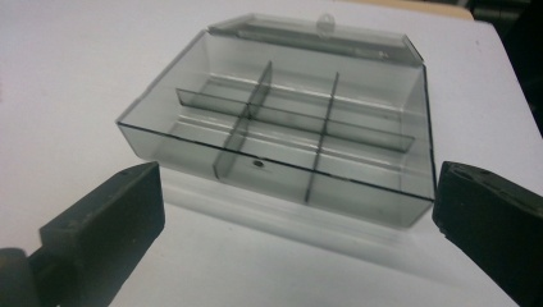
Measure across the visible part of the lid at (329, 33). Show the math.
Physical span ≈ 20.8 cm
Edge pixels: (236, 19), (413, 47)
Span in the image = √((413 − 236)² + (47 − 19)²) = 179 px
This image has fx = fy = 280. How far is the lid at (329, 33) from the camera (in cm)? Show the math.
Depth = focal length × physical span / span in the image = 280 × 20.8 / 179 = 32.5 cm
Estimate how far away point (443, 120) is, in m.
0.236
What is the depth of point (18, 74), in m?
0.277
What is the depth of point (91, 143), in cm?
21.6
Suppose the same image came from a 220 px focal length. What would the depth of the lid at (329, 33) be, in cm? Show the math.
Depth = focal length × physical span / span in the image = 220 × 20.8 / 179 = 25.6 cm
